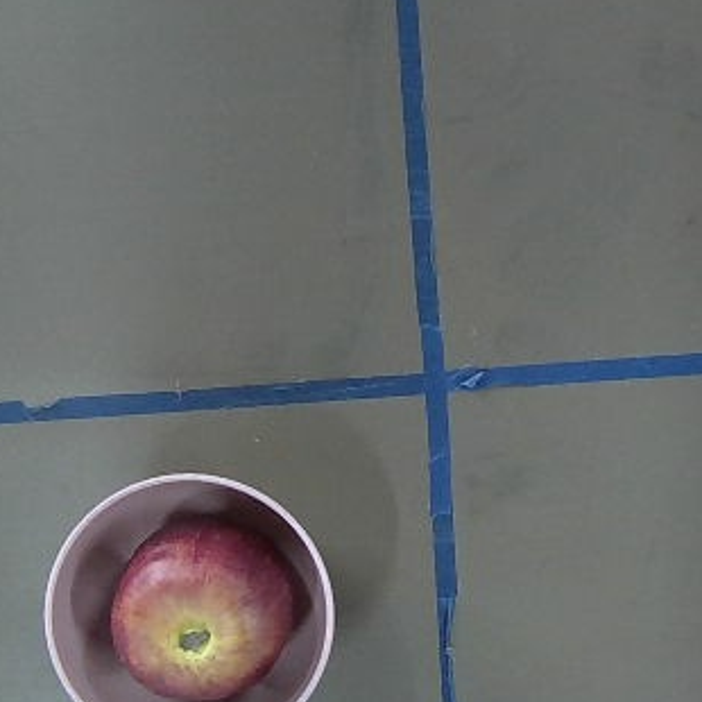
> Check whether the apple located at (204, 603) measures more than 100 mm from side to side.
A) Yes
B) No
B)
